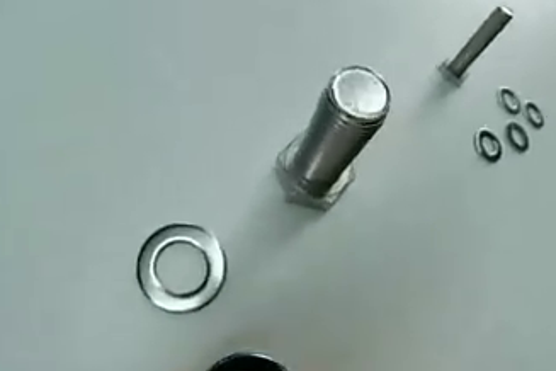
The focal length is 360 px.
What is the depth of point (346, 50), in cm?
16.8
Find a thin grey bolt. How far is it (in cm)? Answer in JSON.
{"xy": [471, 45], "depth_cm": 13.8}
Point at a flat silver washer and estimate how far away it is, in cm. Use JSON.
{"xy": [181, 269], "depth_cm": 14.5}
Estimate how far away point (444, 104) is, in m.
0.164
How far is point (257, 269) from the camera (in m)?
0.146
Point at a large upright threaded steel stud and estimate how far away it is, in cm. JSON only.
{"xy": [335, 135], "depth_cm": 9.7}
